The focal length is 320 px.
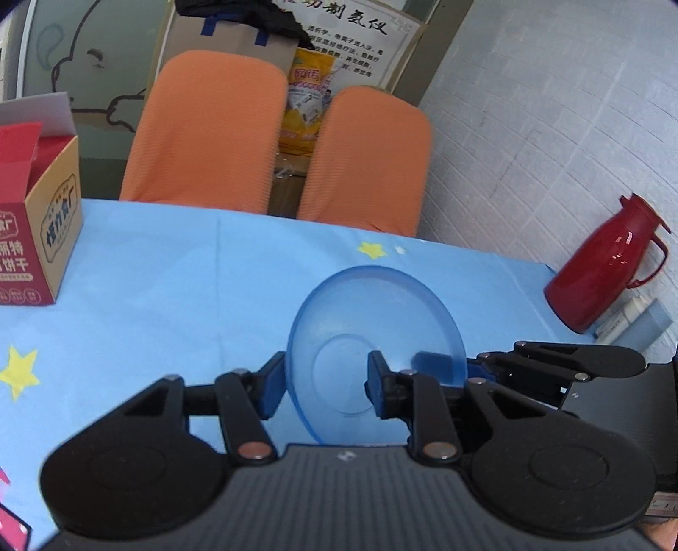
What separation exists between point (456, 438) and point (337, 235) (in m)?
0.362

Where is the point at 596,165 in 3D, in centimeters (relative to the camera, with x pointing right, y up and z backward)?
(57.4, 27.2, -53.6)

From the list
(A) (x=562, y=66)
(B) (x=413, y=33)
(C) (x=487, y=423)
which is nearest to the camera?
(C) (x=487, y=423)

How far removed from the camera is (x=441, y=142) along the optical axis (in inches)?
41.33

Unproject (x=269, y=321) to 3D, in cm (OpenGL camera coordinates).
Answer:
(-7.2, -3.5, -27.4)

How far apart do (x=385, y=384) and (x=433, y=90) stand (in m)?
1.321

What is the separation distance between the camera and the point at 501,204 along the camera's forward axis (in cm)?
81.0

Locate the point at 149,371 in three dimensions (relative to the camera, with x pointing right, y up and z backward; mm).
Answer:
(-150, -67, -193)

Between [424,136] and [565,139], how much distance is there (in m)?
0.416

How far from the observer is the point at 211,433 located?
18.4 cm

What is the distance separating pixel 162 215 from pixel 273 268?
0.490 ft

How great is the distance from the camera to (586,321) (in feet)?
1.610

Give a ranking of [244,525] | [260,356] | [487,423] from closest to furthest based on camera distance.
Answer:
[244,525]
[487,423]
[260,356]

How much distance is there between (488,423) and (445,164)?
1101mm

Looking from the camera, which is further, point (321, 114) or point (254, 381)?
point (321, 114)

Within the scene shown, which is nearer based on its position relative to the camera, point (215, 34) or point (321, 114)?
point (215, 34)

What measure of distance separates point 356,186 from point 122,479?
33.73 inches

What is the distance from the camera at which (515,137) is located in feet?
2.465

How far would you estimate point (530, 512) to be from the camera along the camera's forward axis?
3.7cm

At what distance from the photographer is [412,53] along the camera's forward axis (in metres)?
1.002

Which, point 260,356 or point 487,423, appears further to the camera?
point 260,356

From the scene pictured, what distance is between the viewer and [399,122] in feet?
2.635

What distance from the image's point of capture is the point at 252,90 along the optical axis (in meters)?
0.600
